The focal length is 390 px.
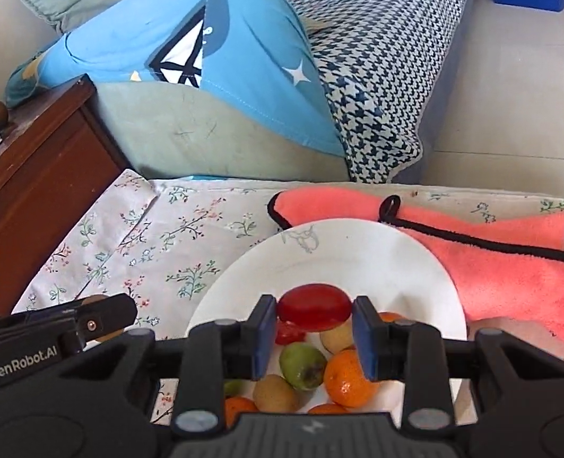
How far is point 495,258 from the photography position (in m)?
0.21

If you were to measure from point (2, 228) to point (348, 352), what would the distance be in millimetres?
420

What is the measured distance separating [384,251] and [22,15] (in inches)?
34.97

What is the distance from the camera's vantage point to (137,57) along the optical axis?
37.8cm

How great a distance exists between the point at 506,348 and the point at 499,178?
0.76 meters

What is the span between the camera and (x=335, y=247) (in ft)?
0.96

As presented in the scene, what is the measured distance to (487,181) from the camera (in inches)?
28.55

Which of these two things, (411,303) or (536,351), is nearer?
(536,351)

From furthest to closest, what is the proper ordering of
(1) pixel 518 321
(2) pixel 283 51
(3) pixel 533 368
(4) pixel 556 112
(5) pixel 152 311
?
1. (4) pixel 556 112
2. (5) pixel 152 311
3. (2) pixel 283 51
4. (1) pixel 518 321
5. (3) pixel 533 368

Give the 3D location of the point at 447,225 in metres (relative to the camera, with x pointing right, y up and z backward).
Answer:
(0.116, 0.002, -0.260)

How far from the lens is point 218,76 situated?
353mm

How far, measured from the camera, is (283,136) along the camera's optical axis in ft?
1.26

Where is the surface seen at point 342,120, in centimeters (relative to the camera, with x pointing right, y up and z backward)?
(6.7, 12.2, -43.1)

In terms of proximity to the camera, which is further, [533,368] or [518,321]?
[518,321]

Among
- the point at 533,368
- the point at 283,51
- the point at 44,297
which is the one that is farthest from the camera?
the point at 44,297

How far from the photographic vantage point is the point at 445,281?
0.23 metres

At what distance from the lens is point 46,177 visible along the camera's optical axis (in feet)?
1.44

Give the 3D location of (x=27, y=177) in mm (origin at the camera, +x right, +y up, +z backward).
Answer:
(-318, 60, -415)

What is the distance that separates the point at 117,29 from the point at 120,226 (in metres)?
0.24

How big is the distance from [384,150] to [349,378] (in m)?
0.37

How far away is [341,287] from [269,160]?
190 mm

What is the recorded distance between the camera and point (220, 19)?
1.014 feet

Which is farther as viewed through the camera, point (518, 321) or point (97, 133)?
point (97, 133)
